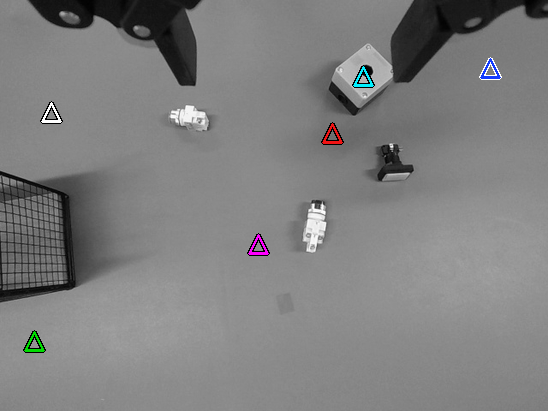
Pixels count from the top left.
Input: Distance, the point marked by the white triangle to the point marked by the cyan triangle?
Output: It comes to 21.2 in.
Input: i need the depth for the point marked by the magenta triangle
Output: Roughly 21.3 in from the viewpoint.
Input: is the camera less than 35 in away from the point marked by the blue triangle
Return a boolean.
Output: true
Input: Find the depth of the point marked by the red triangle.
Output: It's 22.8 in away.
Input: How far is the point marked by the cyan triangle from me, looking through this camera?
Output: It's roughly 20.8 in from the lens.
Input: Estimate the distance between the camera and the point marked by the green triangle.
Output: I'd say 20.1 in.
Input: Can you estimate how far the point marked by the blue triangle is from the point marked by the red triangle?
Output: I'd say 12.7 in.
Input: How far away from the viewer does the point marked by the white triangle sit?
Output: Its depth is about 22.8 in.
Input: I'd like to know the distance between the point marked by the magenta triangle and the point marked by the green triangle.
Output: 14.8 in or so.
